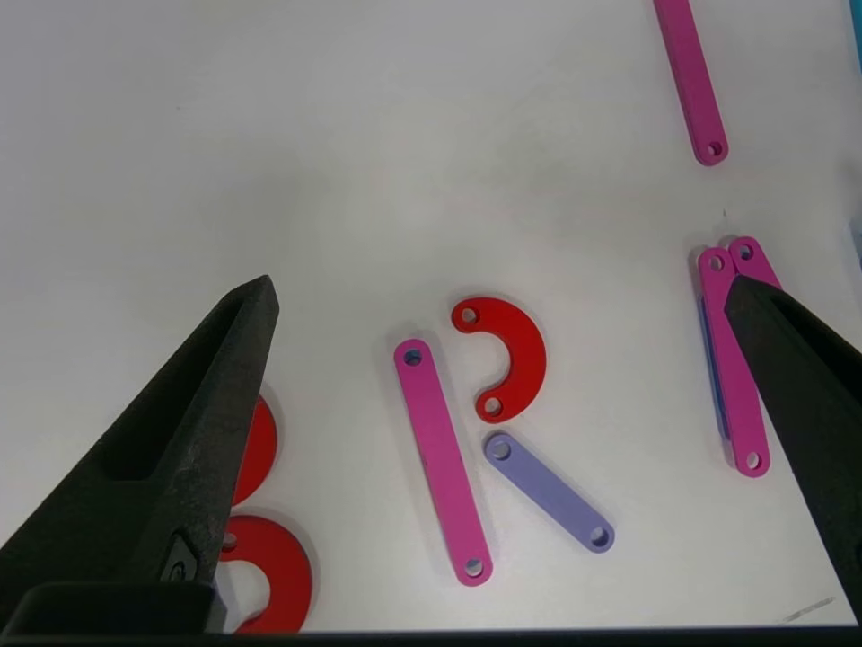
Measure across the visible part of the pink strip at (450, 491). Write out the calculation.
Physical size ≈ 13.3 cm
Edges: (407, 340), (477, 585)
Apparent size = √((477 - 407)² + (585 - 340)²) = 255 px
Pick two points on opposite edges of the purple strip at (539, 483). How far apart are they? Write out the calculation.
Physical size ≈ 9.2 cm
Edges: (486, 436), (611, 547)
Apparent size = √((611 - 486)² + (547 - 436)²) = 167 px
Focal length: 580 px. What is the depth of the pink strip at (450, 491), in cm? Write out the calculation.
Depth = focal length × physical size / apparent size = 580 × 13.3 / 255 = 30.3 cm
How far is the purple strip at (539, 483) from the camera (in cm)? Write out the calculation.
Depth = focal length × physical size / apparent size = 580 × 9.2 / 167 = 32.0 cm
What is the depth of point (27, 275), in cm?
29.7
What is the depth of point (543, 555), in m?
0.31
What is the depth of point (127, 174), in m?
0.31
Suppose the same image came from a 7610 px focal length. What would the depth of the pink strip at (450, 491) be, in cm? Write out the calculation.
Depth = focal length × physical size / apparent size = 7610 × 13.3 / 255 = 396.9 cm
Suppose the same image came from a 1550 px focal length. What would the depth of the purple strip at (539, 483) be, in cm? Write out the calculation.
Depth = focal length × physical size / apparent size = 1550 × 9.2 / 167 = 85.4 cm
